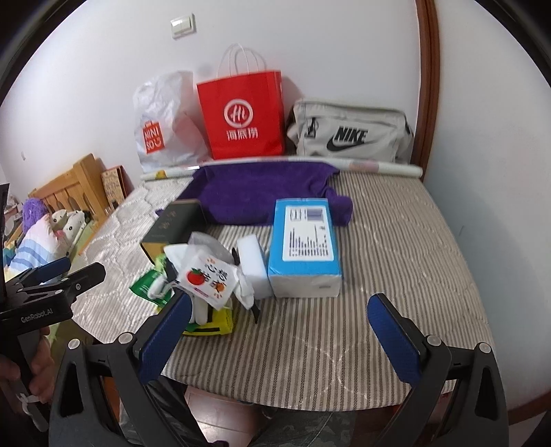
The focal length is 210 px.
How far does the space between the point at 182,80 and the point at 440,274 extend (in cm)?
79.4

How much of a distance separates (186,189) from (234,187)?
0.12 meters

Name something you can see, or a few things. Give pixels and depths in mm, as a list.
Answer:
- blue tissue pack (305, 241): 283 mm
- white sponge (253, 261): 272 mm

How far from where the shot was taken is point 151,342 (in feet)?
0.21

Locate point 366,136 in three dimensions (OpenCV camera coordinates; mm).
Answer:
(234, -265, 500)

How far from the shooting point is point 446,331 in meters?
0.21

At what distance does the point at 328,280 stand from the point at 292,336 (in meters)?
0.09

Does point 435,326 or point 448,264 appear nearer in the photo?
point 435,326

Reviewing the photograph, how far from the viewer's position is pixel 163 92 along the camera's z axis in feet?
1.49

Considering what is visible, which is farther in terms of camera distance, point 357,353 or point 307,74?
point 307,74

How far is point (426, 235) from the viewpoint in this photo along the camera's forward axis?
0.35 m

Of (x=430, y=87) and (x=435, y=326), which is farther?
(x=430, y=87)

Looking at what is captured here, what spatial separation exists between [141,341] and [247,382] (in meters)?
0.20

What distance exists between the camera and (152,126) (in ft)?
1.63

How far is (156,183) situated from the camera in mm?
597

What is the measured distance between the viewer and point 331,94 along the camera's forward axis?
56.3cm

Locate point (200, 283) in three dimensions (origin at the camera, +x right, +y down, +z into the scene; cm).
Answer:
(-9.2, 5.7, 23.1)

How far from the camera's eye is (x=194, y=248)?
10.64 inches
